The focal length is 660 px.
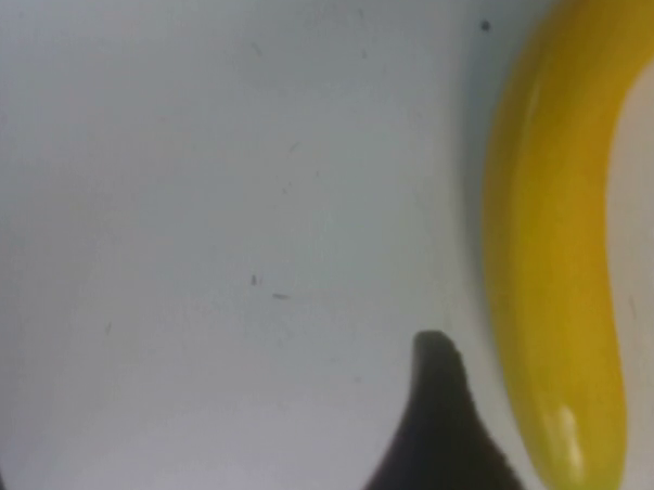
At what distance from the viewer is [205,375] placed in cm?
26.8

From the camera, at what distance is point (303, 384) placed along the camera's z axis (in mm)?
261

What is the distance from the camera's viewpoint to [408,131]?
26.1 cm

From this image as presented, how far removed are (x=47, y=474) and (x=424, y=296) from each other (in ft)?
0.577

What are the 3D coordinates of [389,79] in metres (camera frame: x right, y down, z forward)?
(0.025, -0.066, 0.263)

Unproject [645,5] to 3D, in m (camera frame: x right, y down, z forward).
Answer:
(0.107, -0.081, 0.225)

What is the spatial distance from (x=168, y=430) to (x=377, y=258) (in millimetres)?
112

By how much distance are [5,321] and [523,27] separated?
9.65 inches

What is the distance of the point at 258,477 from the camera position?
26.3cm

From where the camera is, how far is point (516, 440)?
24.5 centimetres

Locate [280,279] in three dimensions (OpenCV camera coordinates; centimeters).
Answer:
(-1.9, 1.4, 26.4)

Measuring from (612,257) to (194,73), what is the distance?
0.181 metres

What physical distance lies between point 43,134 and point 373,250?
151 millimetres

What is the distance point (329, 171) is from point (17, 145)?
5.41 inches

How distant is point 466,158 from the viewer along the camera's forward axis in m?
0.255

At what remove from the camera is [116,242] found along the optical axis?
28.0 cm

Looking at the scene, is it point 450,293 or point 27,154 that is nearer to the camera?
point 450,293

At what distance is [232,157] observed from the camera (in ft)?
0.893

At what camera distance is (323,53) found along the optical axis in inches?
10.59
